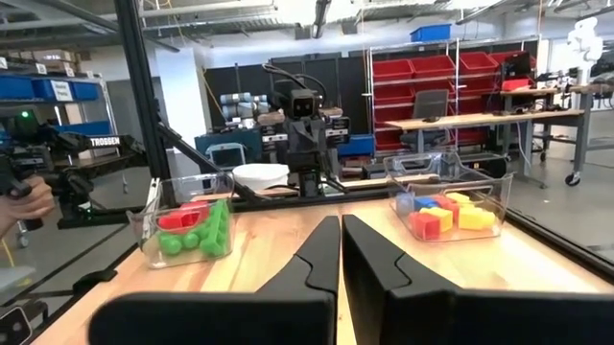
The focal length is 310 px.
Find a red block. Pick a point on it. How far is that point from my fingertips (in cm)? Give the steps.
Where the fingertips would meet: at (340, 226), depth ~ 10.9 cm
Red block: at (423, 220), depth ~ 53.9 cm
Forward = object depth - fingertip depth = 53.9 - 10.9 = 43.0 cm
Right of the fingertips ~ 18.7 cm
Down from the fingertips ~ 6.4 cm
Distance = sqrt(forward**2 + right**2 + down**2) = sqrt(43.0**2 + 18.7**2 + 6.4**2) = 47.3 cm
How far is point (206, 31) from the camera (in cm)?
490.5
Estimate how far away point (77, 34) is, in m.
4.289
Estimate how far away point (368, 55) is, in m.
4.588
